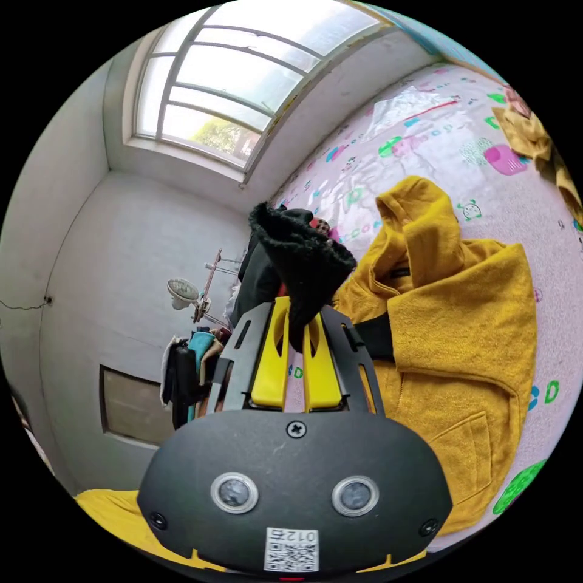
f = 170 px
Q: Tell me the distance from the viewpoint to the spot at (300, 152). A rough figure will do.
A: 141 centimetres
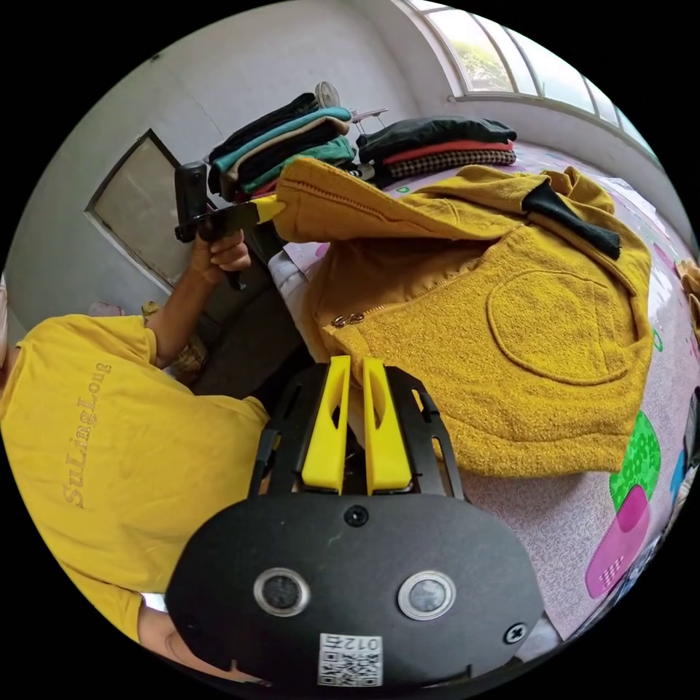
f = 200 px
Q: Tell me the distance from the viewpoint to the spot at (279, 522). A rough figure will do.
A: 4 centimetres
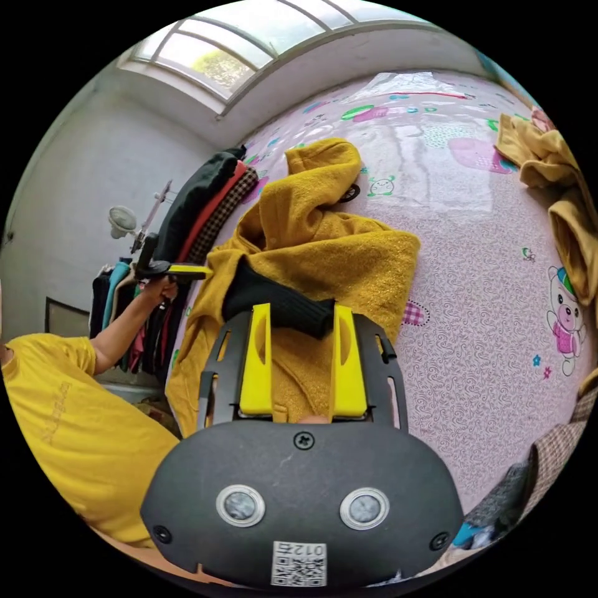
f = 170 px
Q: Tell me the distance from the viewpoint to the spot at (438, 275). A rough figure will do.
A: 19 centimetres
